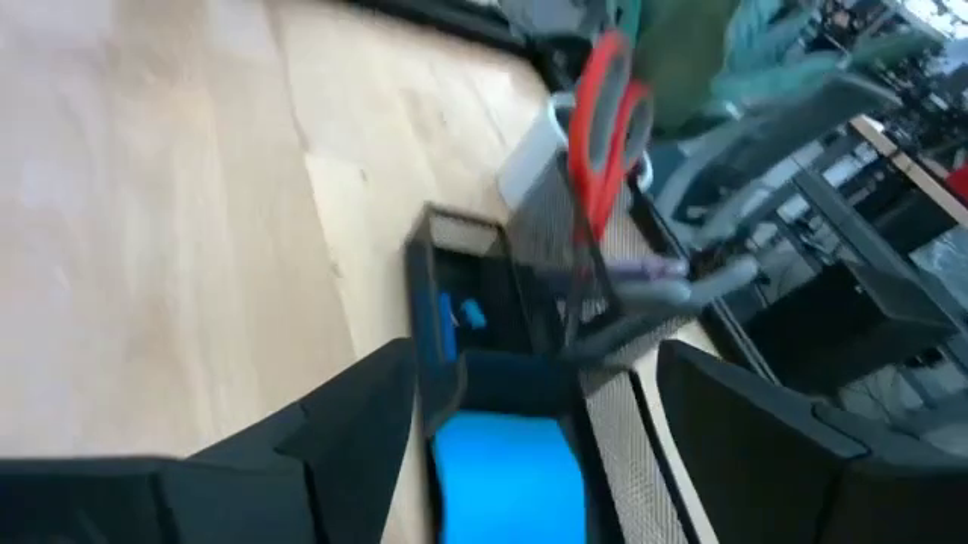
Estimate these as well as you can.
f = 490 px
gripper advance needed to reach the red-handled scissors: 0.16 m
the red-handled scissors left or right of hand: right
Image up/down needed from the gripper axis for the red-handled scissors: up
